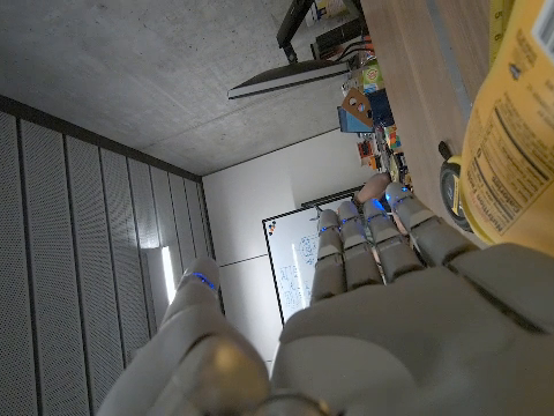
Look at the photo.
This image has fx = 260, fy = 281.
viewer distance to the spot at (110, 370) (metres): 1.41
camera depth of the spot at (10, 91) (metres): 1.34
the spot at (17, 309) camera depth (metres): 1.16
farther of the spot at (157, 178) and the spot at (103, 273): spot at (157, 178)
